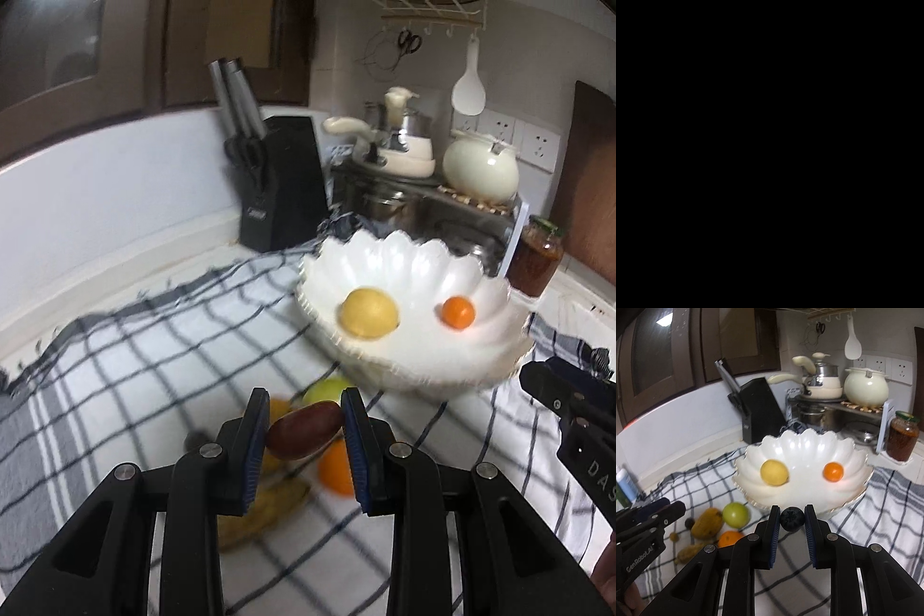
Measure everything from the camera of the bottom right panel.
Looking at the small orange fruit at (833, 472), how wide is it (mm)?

47 mm.

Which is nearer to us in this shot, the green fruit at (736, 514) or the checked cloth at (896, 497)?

The green fruit.

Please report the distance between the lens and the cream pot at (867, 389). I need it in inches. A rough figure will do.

14 in.

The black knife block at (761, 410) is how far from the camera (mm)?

448 mm.

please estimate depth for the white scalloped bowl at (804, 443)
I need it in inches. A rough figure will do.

16 in.

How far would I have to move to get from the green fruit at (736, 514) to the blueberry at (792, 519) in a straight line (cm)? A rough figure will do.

15 cm.

